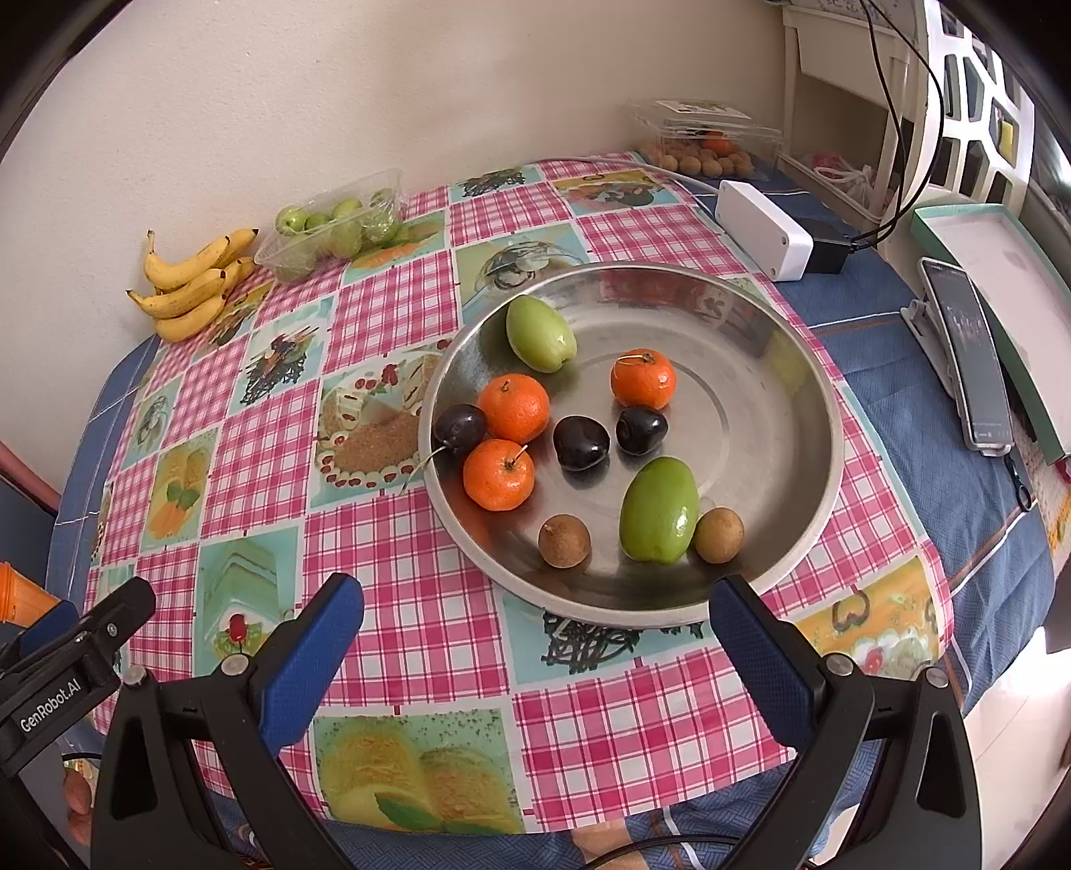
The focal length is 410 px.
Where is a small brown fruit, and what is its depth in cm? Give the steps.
Position in the image: (563, 536)
Edges: (564, 514), (564, 567)
Size in pixels = 567 - 514 = 53 px
Real size: about 2.5 cm
Distance from the camera = focal length * real size / size in pixels = 410 * 2.5 / 53 = 19.3 cm
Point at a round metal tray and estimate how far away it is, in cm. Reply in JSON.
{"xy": [753, 415], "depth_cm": 21.7}
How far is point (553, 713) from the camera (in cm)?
16.1
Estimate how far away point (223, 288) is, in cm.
40.7
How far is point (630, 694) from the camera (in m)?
0.16
